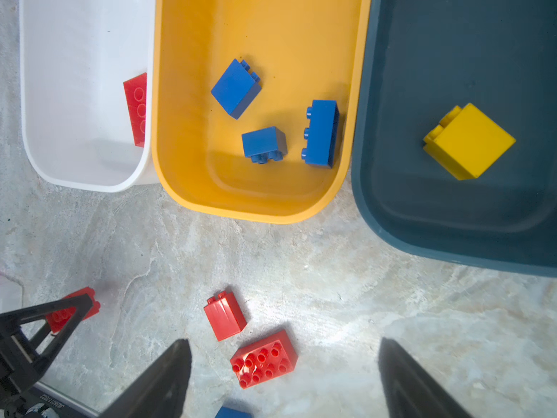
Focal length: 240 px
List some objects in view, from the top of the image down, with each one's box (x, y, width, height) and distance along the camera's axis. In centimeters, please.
1. yellow plastic bin: [151, 0, 219, 224], 22.5 cm
2. white plastic bin: [19, 0, 140, 192], 27.9 cm
3. blue toy brick: [211, 59, 50, 60], 22.8 cm
4. blue toy brick: [301, 100, 38, 68], 19.5 cm
5. yellow toy brick: [424, 103, 92, 77], 16.8 cm
6. blue toy brick: [242, 127, 45, 37], 20.9 cm

